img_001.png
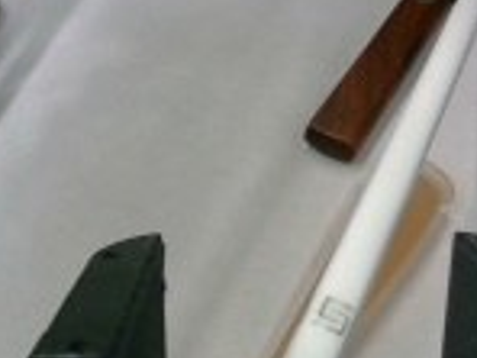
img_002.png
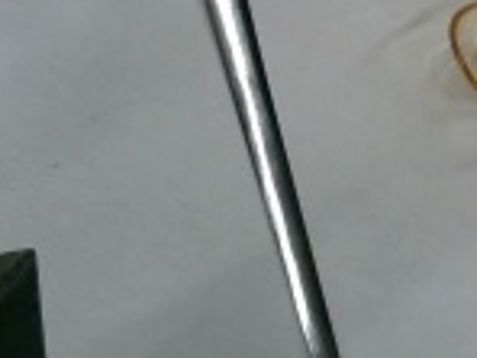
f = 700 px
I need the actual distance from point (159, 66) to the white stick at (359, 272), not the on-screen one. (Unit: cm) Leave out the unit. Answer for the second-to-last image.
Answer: 13.3
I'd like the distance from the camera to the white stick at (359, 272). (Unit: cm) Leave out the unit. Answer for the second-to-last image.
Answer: 11.9
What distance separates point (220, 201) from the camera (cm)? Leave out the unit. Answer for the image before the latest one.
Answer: 20.2
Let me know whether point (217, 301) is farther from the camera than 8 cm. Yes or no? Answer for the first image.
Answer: Yes
